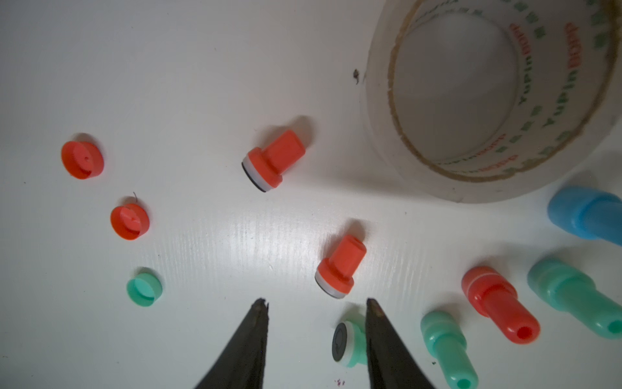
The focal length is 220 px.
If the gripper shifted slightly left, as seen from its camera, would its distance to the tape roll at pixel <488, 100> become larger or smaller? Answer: Larger
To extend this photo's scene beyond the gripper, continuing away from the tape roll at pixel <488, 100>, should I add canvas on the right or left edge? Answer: Left
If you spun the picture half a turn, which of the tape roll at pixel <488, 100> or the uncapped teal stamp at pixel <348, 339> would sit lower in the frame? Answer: The tape roll
